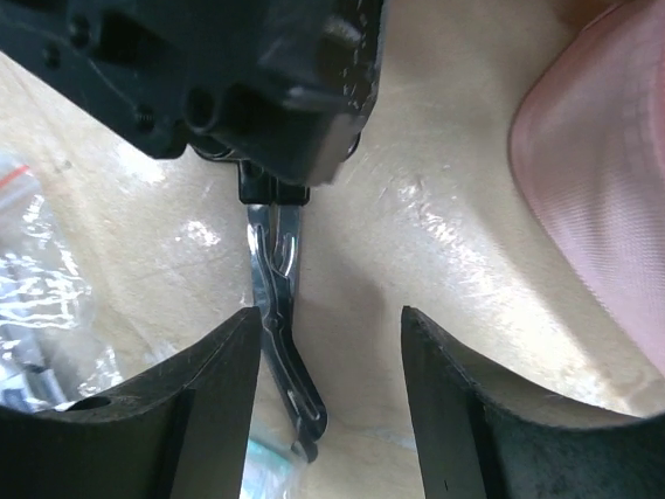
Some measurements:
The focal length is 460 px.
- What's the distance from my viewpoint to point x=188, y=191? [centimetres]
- 17.1 centimetres
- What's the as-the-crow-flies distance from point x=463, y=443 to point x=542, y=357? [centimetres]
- 11.1 centimetres
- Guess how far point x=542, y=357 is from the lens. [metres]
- 0.172 metres
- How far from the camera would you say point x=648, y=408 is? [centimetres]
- 17.1 centimetres
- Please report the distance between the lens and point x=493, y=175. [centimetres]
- 16.9 centimetres
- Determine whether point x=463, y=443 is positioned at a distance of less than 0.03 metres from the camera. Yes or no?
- No
